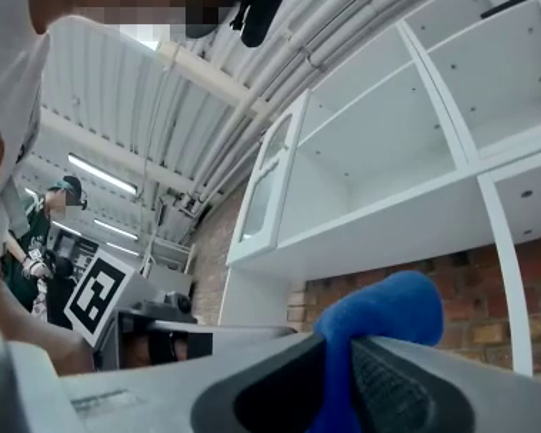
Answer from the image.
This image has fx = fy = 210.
The actual distance between pixel column 458, row 163 and pixel column 319, row 412 is close to 26.9 cm.
From the lens, pixel column 398, row 110 is about 42.6 cm away.
The cloth @ column 364, row 329 appears at a camera distance of 9.3 cm.
Depth-wise, of pixel column 246, row 50 and pixel column 319, row 412, the nearer is pixel column 319, row 412.
The distance from the camera to pixel column 210, row 129 is 247.9 cm.
